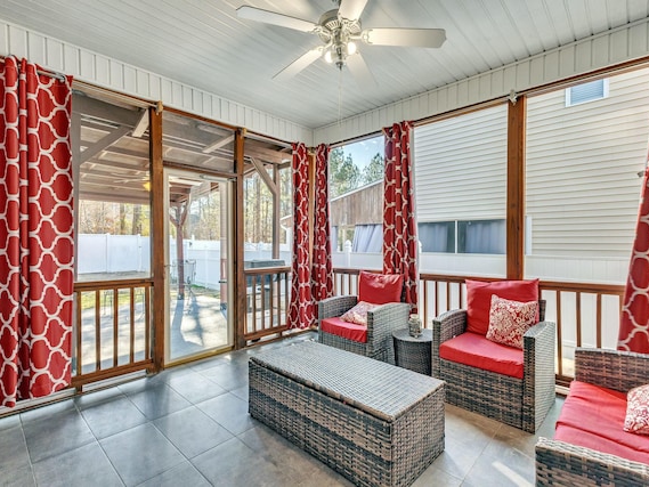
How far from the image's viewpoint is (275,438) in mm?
2247

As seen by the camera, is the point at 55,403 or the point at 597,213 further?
the point at 597,213

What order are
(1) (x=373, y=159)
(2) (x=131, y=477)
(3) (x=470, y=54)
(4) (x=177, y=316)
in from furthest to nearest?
(1) (x=373, y=159)
(4) (x=177, y=316)
(3) (x=470, y=54)
(2) (x=131, y=477)

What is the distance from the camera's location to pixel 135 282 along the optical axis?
323 cm

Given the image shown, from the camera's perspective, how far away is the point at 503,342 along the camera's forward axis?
2.64 m

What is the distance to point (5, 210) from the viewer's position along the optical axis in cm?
245

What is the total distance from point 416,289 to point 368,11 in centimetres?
257

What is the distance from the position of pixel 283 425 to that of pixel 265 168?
3096 millimetres

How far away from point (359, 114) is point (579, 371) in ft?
11.3

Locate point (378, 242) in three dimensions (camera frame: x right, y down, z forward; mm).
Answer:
(748, -17, 4779)

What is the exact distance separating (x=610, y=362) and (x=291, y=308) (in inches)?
131

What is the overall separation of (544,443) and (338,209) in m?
3.96

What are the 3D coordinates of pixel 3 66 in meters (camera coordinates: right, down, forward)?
(-2.30, -1.27, 2.48)

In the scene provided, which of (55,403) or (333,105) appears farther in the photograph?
(333,105)

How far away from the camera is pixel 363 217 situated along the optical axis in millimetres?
4906

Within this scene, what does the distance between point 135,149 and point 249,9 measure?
194 cm

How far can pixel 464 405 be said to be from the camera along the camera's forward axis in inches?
101

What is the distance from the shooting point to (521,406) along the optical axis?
229 centimetres

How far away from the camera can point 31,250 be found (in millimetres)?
2532

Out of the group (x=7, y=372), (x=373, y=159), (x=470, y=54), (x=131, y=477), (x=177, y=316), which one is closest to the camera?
(x=131, y=477)

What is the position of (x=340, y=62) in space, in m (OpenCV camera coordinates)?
(0.11, -1.27, 2.39)

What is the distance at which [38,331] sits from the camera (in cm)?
255

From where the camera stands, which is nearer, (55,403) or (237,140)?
(55,403)
